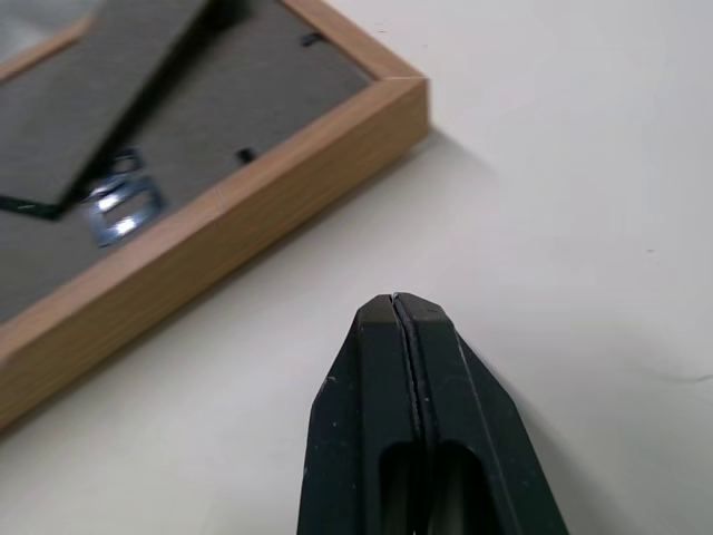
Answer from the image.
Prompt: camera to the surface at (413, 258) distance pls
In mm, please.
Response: Approx. 124 millimeters

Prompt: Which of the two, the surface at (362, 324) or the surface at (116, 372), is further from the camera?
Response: The surface at (116, 372)

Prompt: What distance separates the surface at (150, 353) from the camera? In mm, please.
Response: Approx. 123 millimeters

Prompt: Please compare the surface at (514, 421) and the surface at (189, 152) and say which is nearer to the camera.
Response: The surface at (514, 421)

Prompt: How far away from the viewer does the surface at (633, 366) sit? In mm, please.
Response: Approx. 98 millimeters

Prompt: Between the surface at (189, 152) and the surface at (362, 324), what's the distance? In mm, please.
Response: Approx. 83 millimeters

